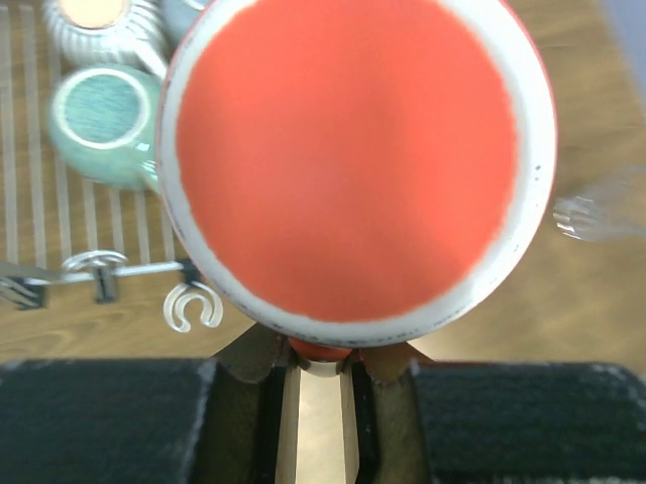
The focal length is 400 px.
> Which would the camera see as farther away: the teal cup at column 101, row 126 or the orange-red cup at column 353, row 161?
The teal cup
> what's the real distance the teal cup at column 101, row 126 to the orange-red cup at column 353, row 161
0.314 m
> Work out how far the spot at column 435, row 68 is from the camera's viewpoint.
0.081 m
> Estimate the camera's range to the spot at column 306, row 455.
0.420 m
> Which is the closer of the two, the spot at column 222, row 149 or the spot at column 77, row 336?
The spot at column 222, row 149
